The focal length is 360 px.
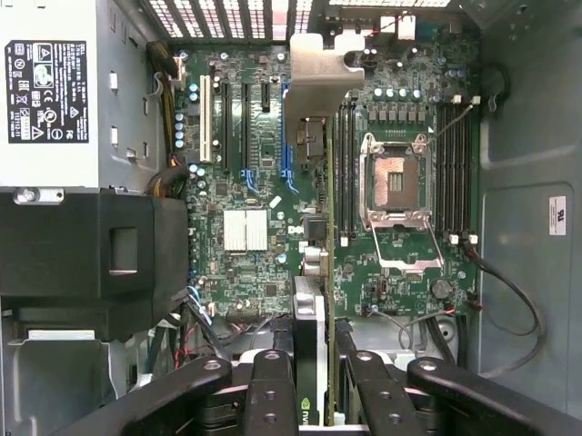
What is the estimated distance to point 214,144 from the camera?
0.366m

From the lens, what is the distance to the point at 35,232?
0.736 feet

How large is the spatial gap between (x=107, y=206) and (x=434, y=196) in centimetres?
31.0

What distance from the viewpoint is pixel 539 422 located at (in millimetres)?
74

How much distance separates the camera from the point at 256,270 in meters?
0.375

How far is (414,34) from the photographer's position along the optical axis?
0.367m

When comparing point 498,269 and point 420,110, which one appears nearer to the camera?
point 498,269

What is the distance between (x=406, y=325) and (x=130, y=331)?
0.259m

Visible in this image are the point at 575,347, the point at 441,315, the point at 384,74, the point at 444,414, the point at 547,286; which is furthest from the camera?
the point at 441,315

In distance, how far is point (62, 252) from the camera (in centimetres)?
22.5

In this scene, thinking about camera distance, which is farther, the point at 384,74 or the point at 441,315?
the point at 441,315

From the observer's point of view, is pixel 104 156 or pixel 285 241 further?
pixel 285 241

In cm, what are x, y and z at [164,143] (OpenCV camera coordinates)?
(-12.7, -8.0, 36.0)

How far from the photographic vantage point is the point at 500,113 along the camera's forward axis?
35.2 cm

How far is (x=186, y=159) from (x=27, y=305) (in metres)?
0.193

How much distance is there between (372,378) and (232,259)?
11.48 inches

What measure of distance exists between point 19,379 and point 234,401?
24.4 cm

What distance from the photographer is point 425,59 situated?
1.232ft

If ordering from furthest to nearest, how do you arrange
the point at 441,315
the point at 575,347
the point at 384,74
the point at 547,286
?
the point at 441,315, the point at 384,74, the point at 547,286, the point at 575,347

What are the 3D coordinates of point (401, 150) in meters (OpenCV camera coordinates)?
(0.117, -0.076, 0.375)

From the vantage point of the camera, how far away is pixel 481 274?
37.7cm

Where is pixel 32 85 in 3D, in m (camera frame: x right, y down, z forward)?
(-0.162, -0.086, 0.223)

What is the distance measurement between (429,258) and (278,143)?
0.202 metres
